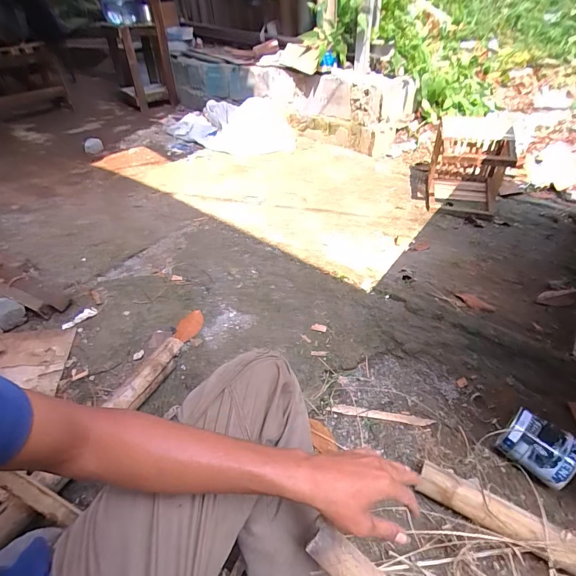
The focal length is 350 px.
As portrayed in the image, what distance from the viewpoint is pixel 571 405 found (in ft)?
2.784

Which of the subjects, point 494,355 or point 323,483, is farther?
point 494,355

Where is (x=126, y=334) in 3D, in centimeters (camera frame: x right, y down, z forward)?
(-48.7, 14.1, 104.9)

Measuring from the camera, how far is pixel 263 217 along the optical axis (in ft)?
5.193

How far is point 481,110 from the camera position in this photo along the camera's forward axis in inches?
85.46

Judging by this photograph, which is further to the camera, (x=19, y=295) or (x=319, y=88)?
(x=319, y=88)

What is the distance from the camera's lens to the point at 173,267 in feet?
4.296

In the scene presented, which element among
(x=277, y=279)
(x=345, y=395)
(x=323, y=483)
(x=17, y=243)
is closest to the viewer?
(x=323, y=483)

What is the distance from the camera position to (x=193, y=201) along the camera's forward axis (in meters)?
1.653

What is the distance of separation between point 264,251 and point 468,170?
1.150 m

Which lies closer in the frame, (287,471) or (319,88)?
(287,471)

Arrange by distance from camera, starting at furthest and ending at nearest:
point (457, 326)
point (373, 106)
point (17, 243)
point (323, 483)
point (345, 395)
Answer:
point (373, 106) > point (17, 243) > point (457, 326) > point (345, 395) > point (323, 483)

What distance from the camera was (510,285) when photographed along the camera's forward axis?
117.3 centimetres

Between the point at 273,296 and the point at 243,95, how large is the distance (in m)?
1.762

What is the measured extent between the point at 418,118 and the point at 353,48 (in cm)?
57.2

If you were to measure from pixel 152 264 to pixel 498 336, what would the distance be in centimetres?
121.0

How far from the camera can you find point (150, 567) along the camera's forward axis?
35.5 cm

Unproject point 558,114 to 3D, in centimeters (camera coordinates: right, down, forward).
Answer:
(165.8, -106.4, 213.1)

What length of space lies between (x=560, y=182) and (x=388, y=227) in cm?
96.9

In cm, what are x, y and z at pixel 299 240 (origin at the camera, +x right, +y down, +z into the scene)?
(4.6, -19.2, 139.7)

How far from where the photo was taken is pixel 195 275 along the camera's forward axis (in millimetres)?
1253

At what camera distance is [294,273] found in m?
1.233

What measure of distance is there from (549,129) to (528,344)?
1703 mm
